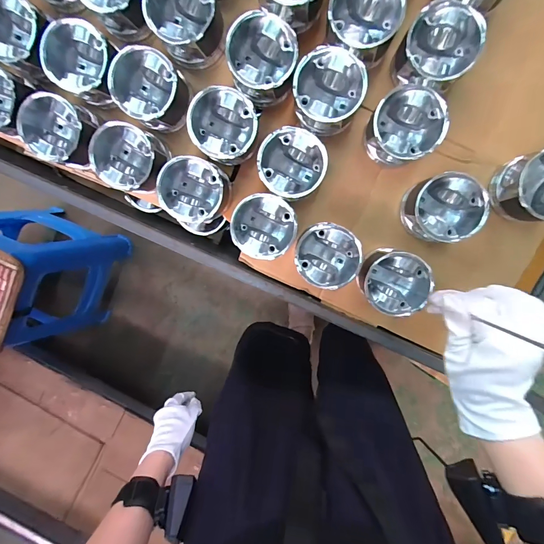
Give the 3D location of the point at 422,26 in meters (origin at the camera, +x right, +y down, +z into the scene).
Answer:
(0.194, -0.316, 0.423)

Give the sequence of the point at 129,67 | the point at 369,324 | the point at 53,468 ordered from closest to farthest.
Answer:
the point at 129,67 → the point at 369,324 → the point at 53,468

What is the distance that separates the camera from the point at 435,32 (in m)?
0.435

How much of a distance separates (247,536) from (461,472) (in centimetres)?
22.5

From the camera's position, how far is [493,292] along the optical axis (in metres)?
0.313

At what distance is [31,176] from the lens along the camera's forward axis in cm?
55.8

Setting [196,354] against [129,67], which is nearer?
[129,67]

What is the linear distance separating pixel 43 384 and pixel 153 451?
830 millimetres

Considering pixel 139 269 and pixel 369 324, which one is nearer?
pixel 369 324

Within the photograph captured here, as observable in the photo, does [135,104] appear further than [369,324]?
No

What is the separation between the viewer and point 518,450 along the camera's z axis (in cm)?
29.1

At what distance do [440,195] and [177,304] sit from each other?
3.495ft

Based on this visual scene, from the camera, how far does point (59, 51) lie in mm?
455

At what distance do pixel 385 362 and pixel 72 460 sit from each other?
3.720 ft

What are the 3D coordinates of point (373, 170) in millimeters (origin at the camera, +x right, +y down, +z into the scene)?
(161, -161, 519)

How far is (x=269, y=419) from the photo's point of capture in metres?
0.539

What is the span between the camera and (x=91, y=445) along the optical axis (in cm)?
110.3

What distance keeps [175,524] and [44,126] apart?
1.916 feet

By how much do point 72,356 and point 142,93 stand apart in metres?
0.996

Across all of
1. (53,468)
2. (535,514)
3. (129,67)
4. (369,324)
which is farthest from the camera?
(53,468)

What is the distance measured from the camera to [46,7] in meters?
0.499

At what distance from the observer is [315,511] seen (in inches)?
13.63

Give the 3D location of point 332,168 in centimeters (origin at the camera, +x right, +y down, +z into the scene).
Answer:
(9.7, -16.5, 52.4)
